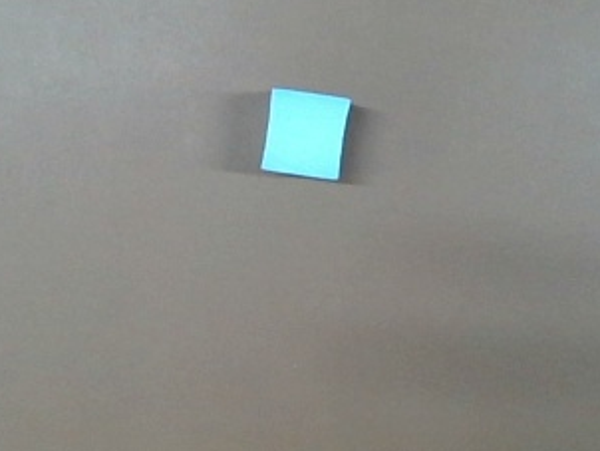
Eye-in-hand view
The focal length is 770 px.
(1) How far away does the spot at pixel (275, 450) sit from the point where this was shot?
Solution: Around 66.8 cm.
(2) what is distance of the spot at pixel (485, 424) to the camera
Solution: Looks like 66.9 cm.
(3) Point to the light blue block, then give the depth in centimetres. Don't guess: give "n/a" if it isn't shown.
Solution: (308, 136), 57.8 cm
